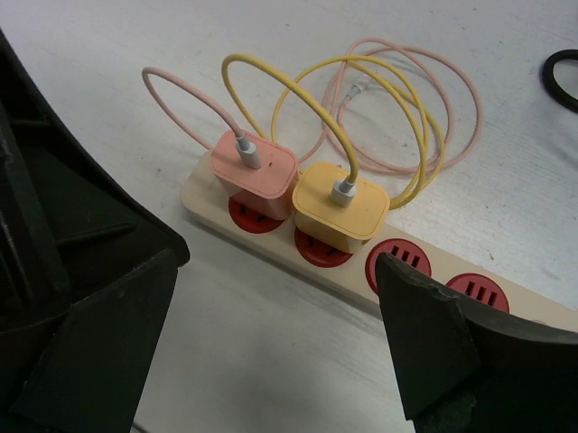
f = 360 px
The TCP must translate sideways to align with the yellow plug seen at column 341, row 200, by 2.9 centimeters right.
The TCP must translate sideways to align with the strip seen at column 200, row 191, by 4.8 centimeters left.
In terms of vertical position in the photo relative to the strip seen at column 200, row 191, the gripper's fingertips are further down.
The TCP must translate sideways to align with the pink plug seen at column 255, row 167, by 1.0 centimeters left.
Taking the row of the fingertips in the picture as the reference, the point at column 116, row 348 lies below it.
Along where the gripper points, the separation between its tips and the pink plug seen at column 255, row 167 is 4.5 centimeters.
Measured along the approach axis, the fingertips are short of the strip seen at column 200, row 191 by 6.9 centimeters.
